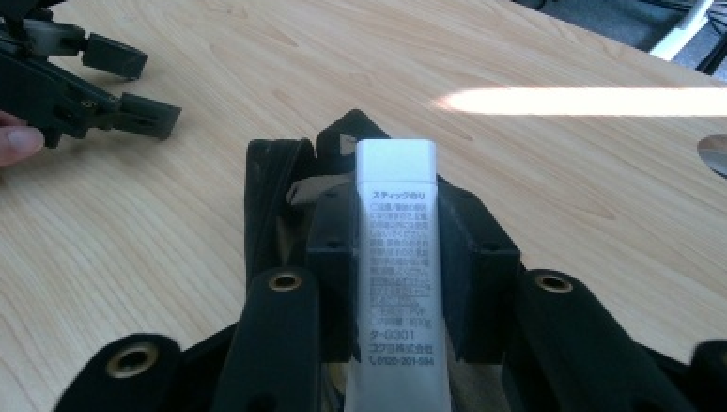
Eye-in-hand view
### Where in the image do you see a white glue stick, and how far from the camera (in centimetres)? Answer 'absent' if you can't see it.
(395,164), 10.8 cm

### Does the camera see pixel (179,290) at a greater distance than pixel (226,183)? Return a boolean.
false

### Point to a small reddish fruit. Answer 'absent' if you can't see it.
absent

